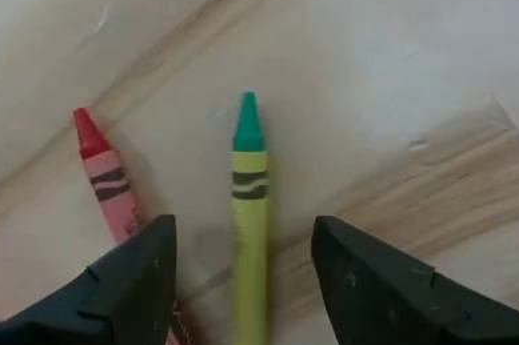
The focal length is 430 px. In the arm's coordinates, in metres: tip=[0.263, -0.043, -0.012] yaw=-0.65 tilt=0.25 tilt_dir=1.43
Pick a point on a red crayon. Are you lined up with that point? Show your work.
Red crayon: pixel (103, 167)
Where the gripper would land: (249, 234)
Gap right in the image ≈ -0.037 m
Gap up in the image ≈ 0.017 m
Image right, in the arm's axes = (cos(yaw), sin(yaw)) = (cos(-0.65), sin(-0.65)) = (0.796, -0.605)
Image up, in the arm's axes = (-sin(yaw), cos(yaw)) = (0.605, 0.796)
Move = gap right × image right + gap up × image up = -0.037 × (0.796, -0.605) + 0.017 × (0.605, 0.796) = (-0.019, 0.036) m
Goal = tip + move = (0.263, -0.043) + (-0.019, 0.036) = (0.244, -0.007) m
Distance to move = √((-0.019)² + 0.036²) = 0.041 m
Lined up (within 0.02 m)? 0.041 ≥ 0.02, so no
